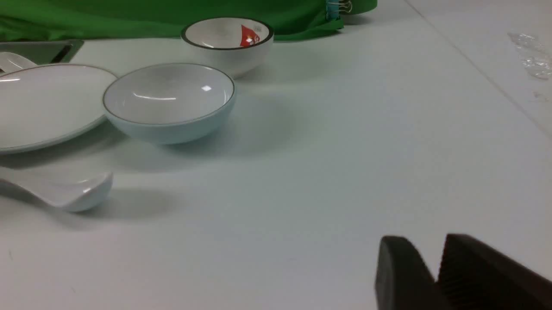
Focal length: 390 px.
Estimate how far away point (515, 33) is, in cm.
62.7
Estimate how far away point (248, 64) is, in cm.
47.0
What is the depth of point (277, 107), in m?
0.451
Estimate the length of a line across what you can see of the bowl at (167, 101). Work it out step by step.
True span ≈ 12.3 cm
Opposite edges: (102, 103), (234, 103)
Span in the image = 234 - 102 = 132 px
